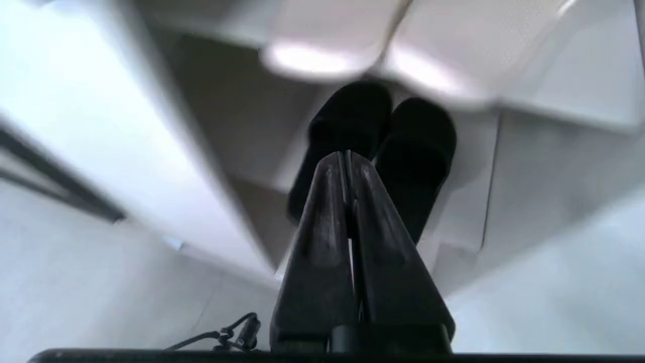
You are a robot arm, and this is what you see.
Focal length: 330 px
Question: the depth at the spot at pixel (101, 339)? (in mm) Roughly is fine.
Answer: 694

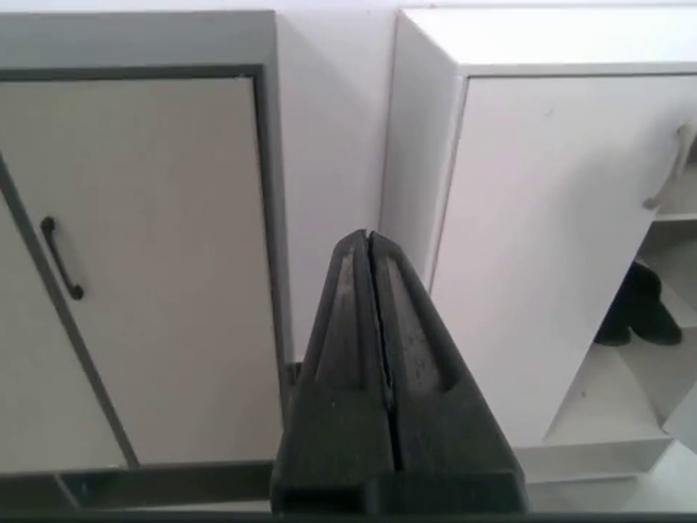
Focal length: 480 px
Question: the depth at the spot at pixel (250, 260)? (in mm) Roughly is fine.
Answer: 516

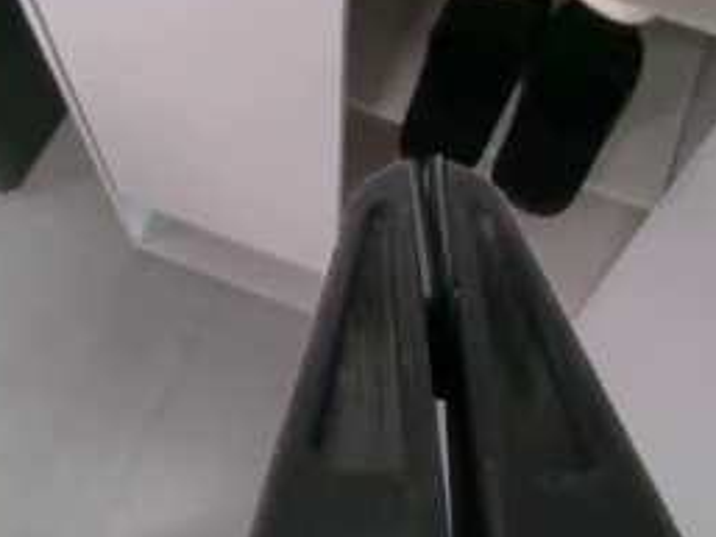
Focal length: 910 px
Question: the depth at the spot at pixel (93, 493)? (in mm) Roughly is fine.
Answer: 1030

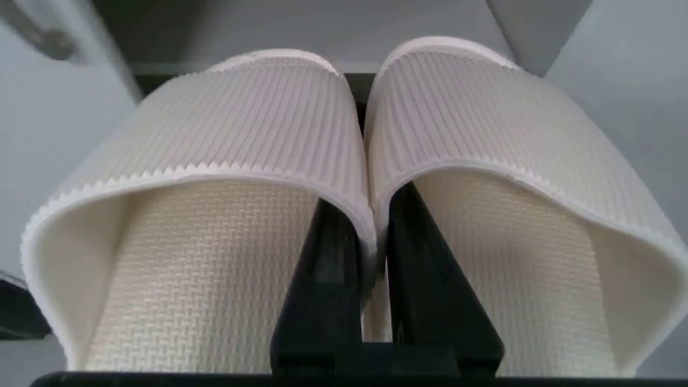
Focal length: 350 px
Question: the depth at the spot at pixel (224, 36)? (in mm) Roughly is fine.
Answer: 402

